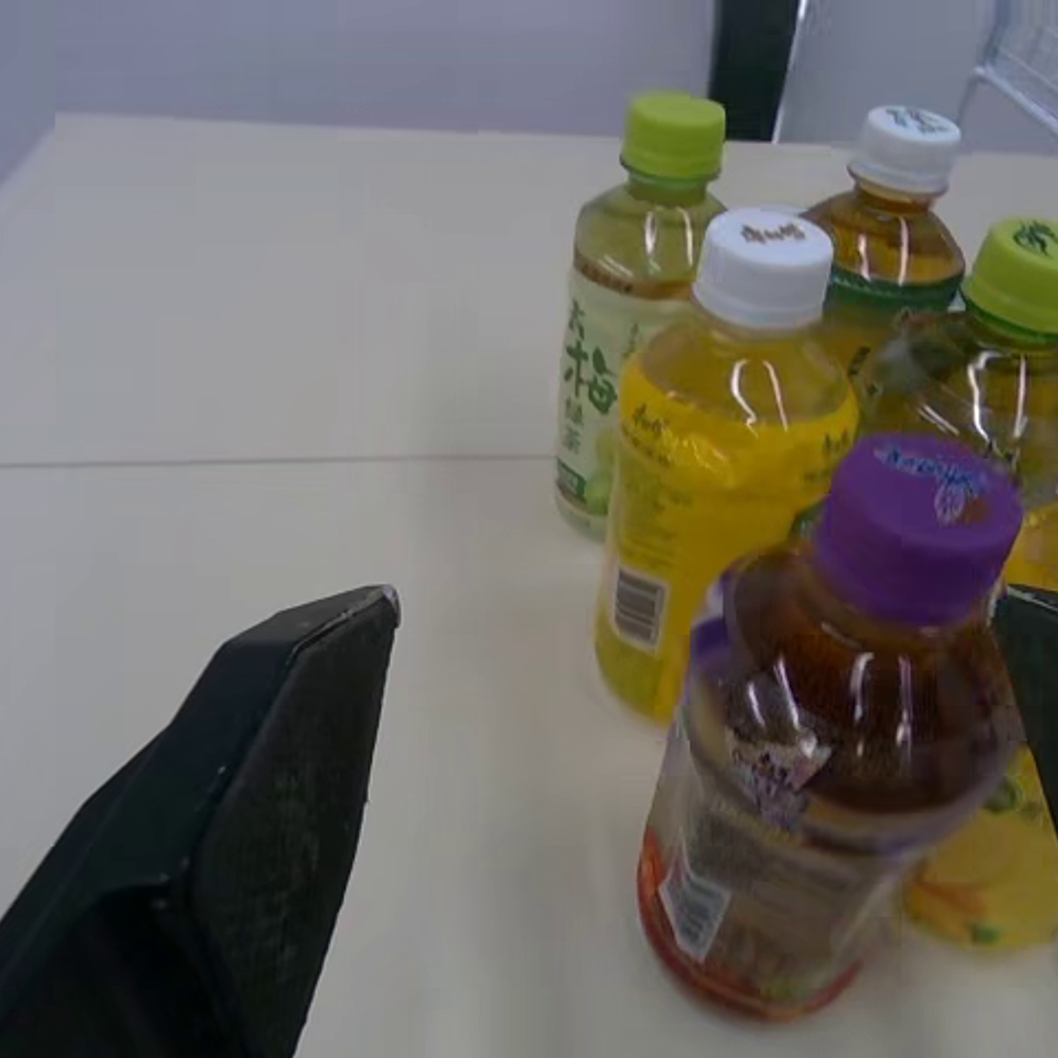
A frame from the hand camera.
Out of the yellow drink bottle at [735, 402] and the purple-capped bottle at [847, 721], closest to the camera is the purple-capped bottle.
